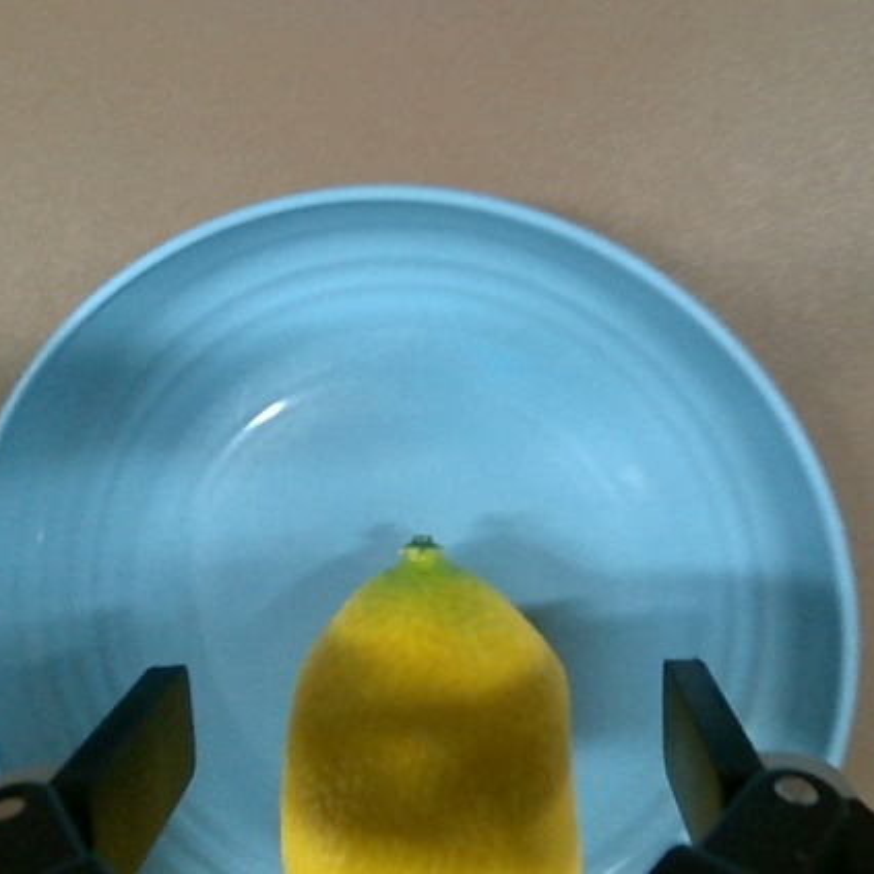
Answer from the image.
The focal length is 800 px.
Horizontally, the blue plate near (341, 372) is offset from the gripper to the left.
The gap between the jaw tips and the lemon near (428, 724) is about 2.2 centimetres.
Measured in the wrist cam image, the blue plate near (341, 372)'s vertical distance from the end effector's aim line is 5.9 centimetres up.
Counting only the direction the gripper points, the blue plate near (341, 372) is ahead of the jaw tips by 3.0 centimetres.
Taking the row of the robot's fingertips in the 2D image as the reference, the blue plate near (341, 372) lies above it.
